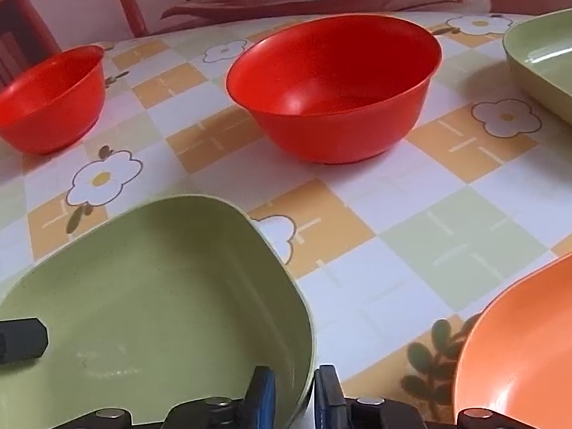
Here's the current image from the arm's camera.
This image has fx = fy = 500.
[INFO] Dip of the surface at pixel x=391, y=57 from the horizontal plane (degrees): 64°
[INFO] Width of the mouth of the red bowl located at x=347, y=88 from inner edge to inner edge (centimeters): 10.9 centimeters
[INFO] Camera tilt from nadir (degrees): 47°
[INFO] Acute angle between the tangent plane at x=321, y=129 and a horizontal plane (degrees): 69°
